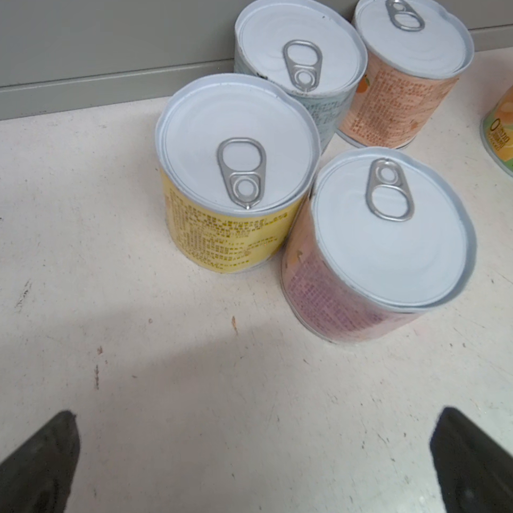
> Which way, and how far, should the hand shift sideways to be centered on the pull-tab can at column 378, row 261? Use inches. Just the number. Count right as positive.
2.1
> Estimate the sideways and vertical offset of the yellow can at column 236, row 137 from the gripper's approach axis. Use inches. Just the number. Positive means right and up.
[-0.2, 2.0]
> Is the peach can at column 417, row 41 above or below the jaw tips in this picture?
above
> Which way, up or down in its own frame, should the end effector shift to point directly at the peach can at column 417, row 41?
up
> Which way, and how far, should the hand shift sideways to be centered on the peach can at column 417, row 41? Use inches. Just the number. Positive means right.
4.0
